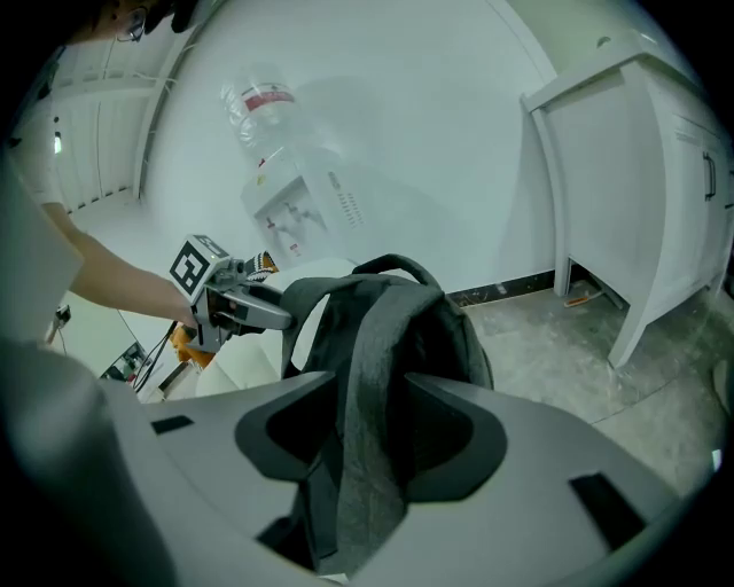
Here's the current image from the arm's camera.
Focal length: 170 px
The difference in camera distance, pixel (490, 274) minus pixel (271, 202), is 233 millimetres.
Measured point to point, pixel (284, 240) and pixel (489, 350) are 862 millimetres apart.
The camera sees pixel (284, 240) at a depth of 540 millimetres.
